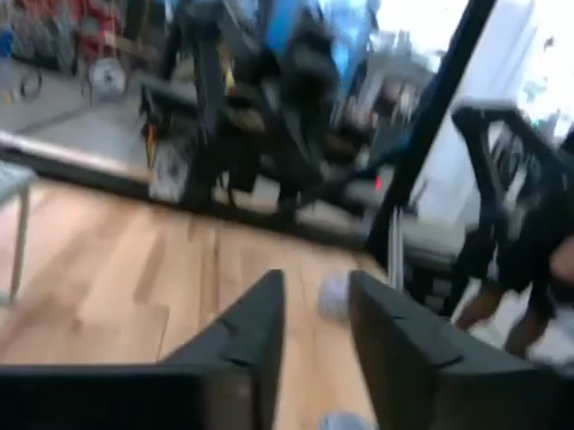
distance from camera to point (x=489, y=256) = 32.6 inches
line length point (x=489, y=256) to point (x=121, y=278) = 28.7 inches
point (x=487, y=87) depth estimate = 139.4 inches
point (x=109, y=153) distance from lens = 136.1 inches
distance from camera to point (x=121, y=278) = 18.4 inches
